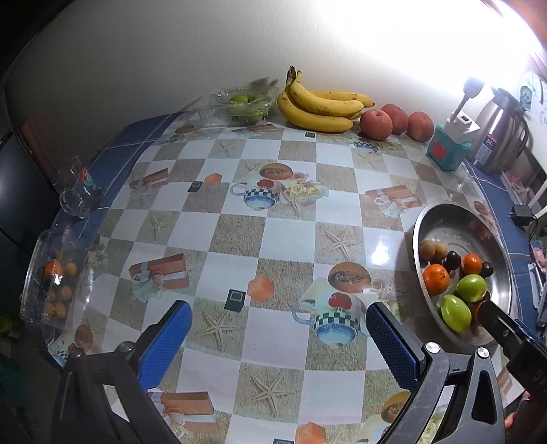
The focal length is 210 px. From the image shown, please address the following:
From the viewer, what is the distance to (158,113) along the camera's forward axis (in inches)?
19.92

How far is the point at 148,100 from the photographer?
1.522 feet

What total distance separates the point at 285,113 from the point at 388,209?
0.286 m

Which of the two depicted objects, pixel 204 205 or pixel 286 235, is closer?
pixel 286 235

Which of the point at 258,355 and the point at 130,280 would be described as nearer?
the point at 258,355

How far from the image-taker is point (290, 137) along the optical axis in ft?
1.239

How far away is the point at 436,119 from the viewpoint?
1.292ft

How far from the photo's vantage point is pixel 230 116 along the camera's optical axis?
0.414 meters

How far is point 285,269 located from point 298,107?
34.8cm

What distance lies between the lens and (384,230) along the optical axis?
26.9 centimetres

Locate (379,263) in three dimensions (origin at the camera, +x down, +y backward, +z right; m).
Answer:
(0.030, -0.244, 0.130)

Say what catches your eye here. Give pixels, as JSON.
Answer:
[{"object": "clear plastic container", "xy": [56, 273]}, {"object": "clear plastic tray", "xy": [239, 106]}]

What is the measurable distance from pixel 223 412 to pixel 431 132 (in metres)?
0.649

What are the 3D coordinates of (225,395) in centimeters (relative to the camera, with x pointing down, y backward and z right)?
(16.1, -17.1, -5.4)

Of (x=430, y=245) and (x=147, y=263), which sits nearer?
(x=430, y=245)

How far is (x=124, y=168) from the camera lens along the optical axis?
0.374 m

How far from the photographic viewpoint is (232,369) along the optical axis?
0.187 m

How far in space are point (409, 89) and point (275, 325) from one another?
0.611 metres
